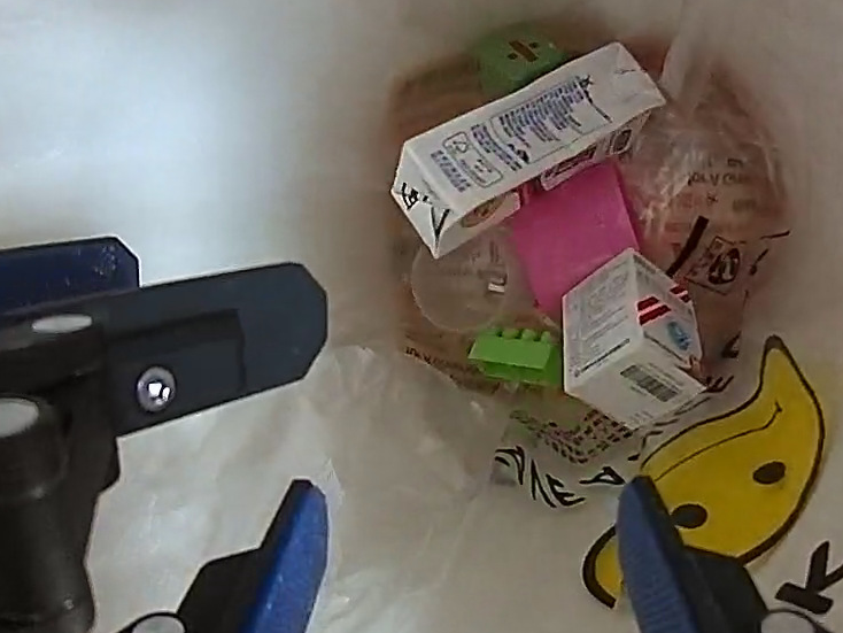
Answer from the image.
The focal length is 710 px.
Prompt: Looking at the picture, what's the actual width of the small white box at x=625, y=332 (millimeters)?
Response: roughly 56 mm

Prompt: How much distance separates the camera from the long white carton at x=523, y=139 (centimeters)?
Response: roughly 29.3 cm

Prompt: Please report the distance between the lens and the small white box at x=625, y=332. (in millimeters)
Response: roughly 269 mm

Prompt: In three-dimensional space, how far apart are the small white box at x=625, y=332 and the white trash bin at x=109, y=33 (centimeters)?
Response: roughly 20.8 cm

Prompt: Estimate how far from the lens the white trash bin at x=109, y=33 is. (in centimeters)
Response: roughly 15.9 cm

